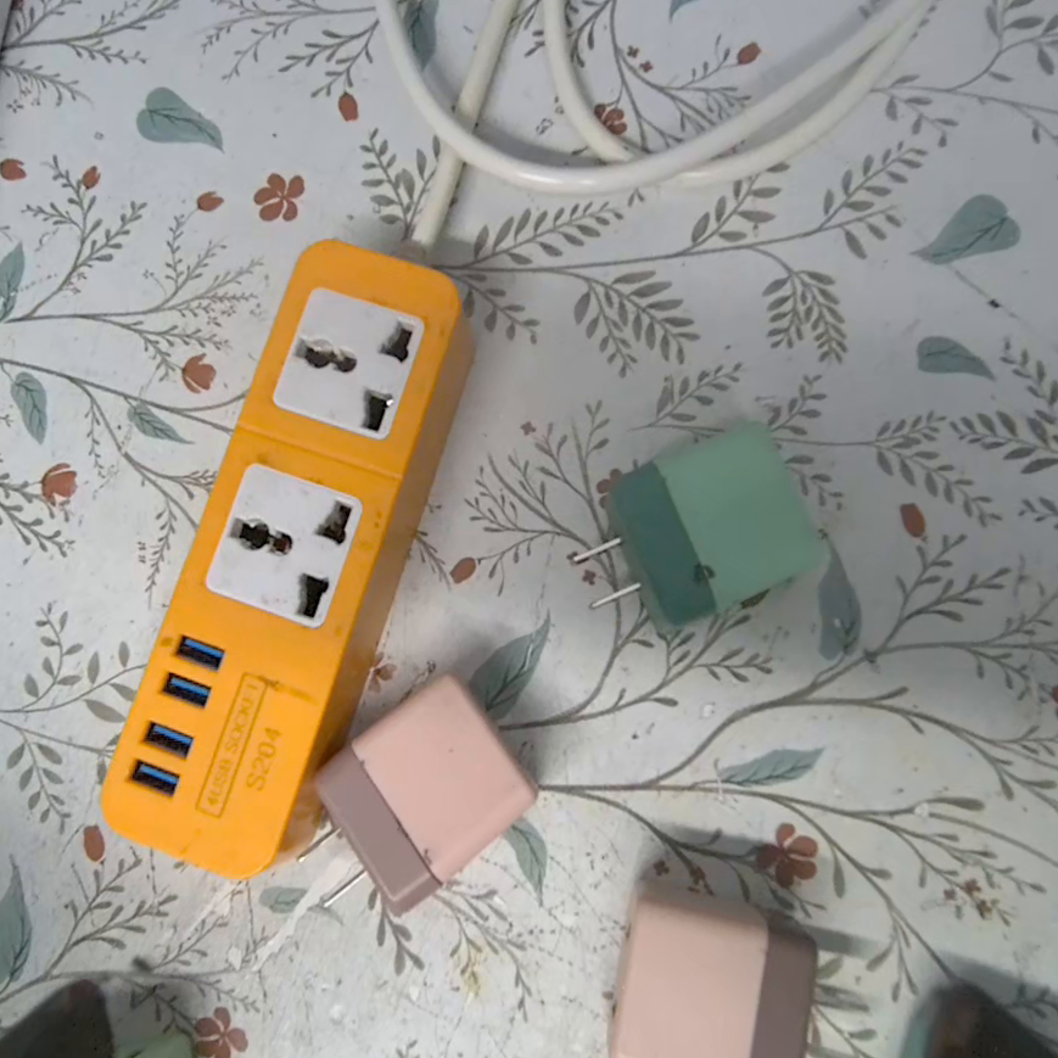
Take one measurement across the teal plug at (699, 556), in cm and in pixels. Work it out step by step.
True span ≈ 4.1 cm
Opposite edges: (657, 459), (722, 609)
Span in pixels = sqrt((722 - 657)^2 + (609 - 459)^2) = 163 px
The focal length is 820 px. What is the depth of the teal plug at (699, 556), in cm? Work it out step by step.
Depth = focal length * true span / span in pixels = 820 * 4.1 / 163 = 20.6 cm
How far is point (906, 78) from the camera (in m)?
0.263
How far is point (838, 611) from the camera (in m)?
0.237
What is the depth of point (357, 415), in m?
0.222
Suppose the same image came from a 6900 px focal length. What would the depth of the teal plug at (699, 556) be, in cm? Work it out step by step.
Depth = focal length * true span / span in pixels = 6900 * 4.1 / 163 = 173.6 cm
